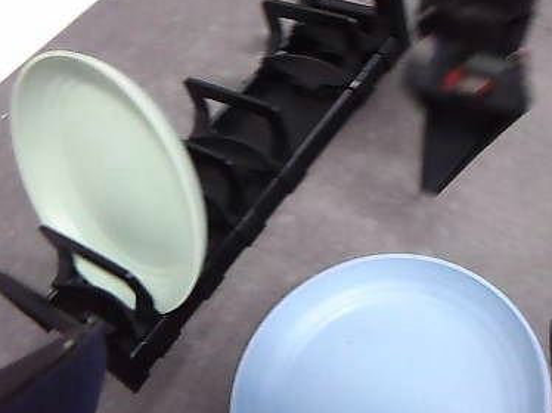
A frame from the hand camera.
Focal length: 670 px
### Which way must the blue plate seen at [393, 398] move to be centred horizontally in the photo, right or left?
Left

### which way does the green plate seen at [107, 170] move in the image to get to the blue plate seen at [393, 398], up or down?
Down

### With the blue plate seen at [393, 398] as the goal, is the required motion of the green plate seen at [107, 170] to the left or to the right in the image?
Right

### Would 0.2 m of travel straight ahead put the fingertips further forward than the green plate seen at [107, 170]? Reply YES or NO.
NO

